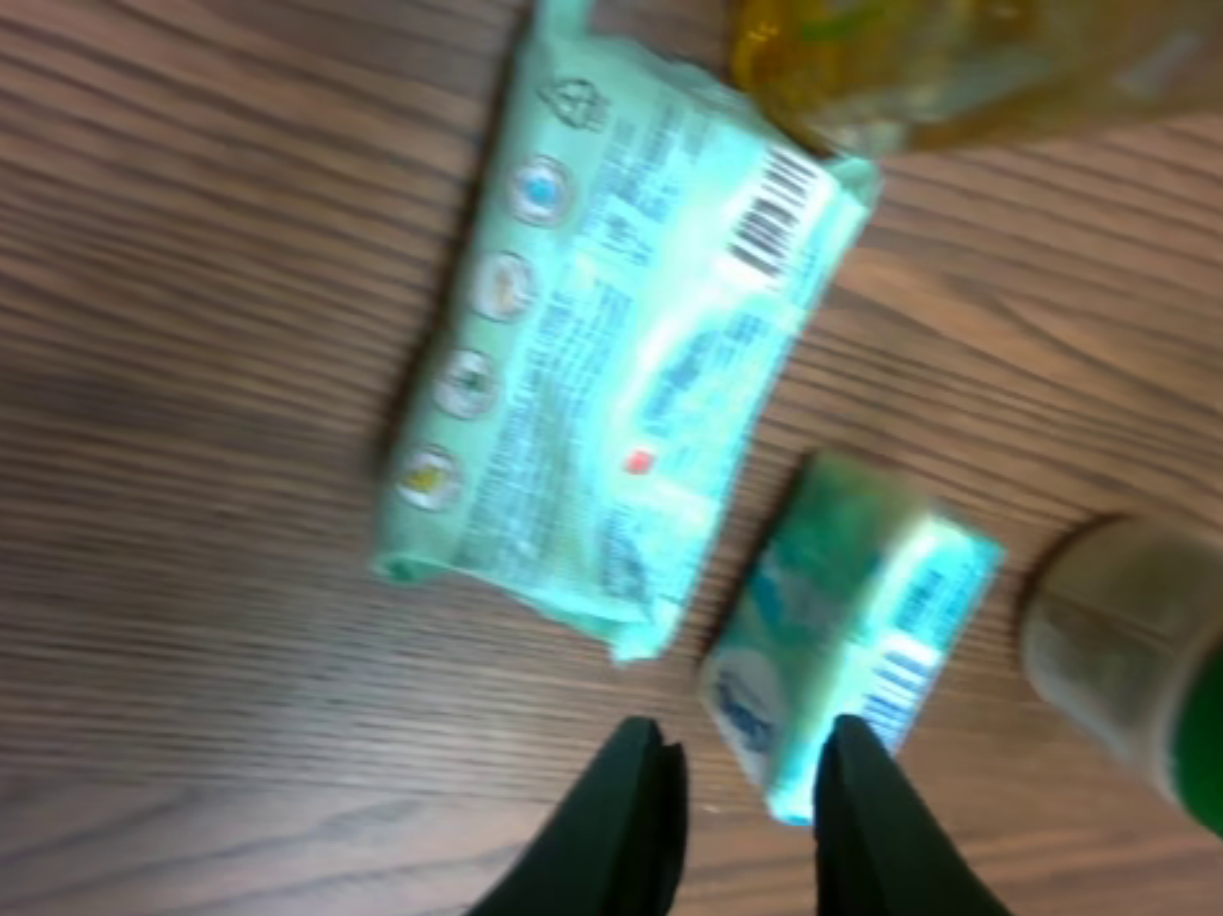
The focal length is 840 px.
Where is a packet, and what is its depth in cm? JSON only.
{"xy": [664, 230], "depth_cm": 16.3}
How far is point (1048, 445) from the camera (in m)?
0.24
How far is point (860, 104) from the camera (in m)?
0.15
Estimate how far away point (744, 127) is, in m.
0.17
